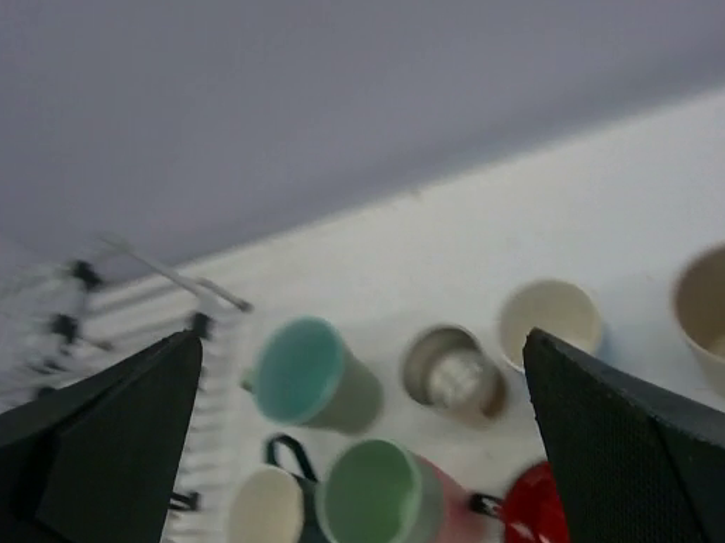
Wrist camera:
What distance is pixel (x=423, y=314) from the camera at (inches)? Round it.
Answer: Close to 24 inches.
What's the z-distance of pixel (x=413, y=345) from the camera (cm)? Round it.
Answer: I'd estimate 50 centimeters.
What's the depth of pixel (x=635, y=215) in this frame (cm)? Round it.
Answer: 54 centimeters.
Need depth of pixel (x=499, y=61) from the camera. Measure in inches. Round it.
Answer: Looks like 23 inches.
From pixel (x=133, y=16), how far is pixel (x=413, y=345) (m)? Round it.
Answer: Best guess: 0.44 meters.
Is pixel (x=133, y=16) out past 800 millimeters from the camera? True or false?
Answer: false
